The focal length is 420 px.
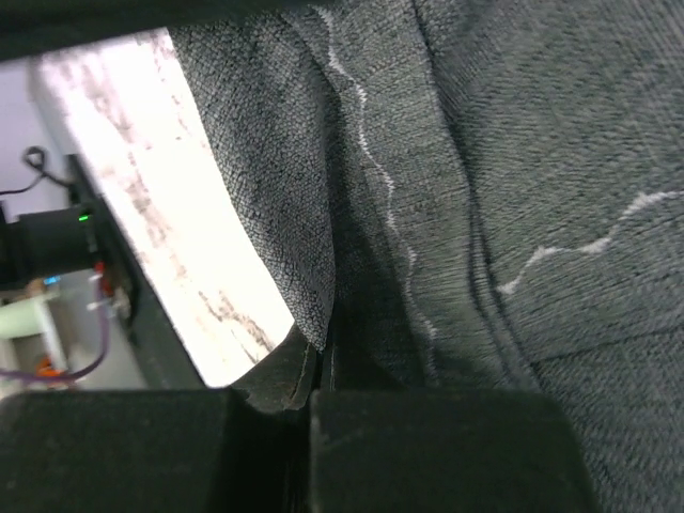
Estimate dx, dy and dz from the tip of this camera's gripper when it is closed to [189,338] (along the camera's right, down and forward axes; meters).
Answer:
(-0.103, 0.036, 0.145)

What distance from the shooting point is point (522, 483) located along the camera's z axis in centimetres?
2.9

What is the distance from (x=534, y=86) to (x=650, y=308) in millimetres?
49

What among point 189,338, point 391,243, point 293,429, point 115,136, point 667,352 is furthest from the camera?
point 115,136

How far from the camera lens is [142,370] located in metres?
0.414

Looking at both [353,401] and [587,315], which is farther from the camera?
[587,315]

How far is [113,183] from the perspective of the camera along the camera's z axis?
0.357 metres

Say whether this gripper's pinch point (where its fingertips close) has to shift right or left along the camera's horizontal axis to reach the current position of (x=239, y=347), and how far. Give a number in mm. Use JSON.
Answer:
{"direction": "left", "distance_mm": 53}

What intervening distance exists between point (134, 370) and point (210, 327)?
0.241 metres

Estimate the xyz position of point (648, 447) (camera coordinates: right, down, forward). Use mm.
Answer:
(63, 39, 86)

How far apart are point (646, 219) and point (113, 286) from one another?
430 mm

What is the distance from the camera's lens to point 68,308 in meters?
0.685

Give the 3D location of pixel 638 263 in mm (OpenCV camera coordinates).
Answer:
(57, 1, 81)

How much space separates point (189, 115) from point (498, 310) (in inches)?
7.59

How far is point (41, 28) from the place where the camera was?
0.214 ft

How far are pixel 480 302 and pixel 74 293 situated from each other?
0.672 m

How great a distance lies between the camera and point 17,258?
358 millimetres

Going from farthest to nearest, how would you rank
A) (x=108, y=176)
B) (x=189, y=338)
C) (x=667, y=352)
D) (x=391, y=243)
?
(x=108, y=176) → (x=189, y=338) → (x=391, y=243) → (x=667, y=352)

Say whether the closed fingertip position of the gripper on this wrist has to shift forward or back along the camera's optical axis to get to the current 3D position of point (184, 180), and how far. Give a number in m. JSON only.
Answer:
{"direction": "forward", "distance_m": 0.094}

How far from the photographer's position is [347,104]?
102mm

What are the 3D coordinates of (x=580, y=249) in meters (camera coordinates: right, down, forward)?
(0.048, -0.002, 0.085)

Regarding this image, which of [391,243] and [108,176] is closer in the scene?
[391,243]

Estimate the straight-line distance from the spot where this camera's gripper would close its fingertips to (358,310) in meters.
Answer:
0.029

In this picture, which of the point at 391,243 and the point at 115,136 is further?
the point at 115,136

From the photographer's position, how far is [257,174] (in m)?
0.097

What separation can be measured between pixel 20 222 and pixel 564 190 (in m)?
0.437

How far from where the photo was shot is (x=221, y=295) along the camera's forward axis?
237mm
